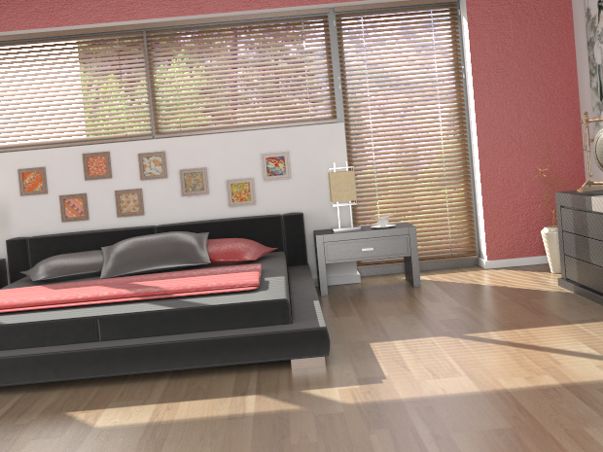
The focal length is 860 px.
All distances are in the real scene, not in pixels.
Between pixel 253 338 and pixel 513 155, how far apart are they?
3.29m

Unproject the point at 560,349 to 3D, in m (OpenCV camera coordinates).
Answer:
(1.18, 0.56, 3.98)

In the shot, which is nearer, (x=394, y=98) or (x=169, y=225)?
(x=169, y=225)

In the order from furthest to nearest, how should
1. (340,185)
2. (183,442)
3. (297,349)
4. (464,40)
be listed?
(464,40) → (340,185) → (297,349) → (183,442)

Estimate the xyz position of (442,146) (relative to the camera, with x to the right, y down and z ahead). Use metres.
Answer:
(1.09, -0.62, 6.71)

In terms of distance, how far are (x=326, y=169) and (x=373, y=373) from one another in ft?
9.12

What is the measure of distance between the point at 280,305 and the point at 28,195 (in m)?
2.99

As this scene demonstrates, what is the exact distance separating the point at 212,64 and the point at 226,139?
2.13 feet

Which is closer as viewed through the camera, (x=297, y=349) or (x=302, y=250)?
(x=297, y=349)

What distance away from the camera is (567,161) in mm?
6550

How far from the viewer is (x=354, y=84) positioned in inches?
261

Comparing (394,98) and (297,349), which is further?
(394,98)

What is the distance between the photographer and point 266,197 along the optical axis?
6.41 m

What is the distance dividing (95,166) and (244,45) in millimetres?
1479

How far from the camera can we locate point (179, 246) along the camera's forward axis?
5.65 m

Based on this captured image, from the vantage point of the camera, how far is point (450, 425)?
10.0ft

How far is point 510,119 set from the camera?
6.51 metres

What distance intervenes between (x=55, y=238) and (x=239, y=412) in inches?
127

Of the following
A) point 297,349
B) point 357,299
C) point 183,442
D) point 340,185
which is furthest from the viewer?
point 340,185

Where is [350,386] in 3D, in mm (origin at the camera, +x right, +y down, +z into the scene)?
(206, 674, 3669)

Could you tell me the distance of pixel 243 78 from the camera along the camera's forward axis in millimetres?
6617

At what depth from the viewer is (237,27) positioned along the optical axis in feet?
21.8

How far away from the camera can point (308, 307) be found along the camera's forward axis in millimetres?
4550
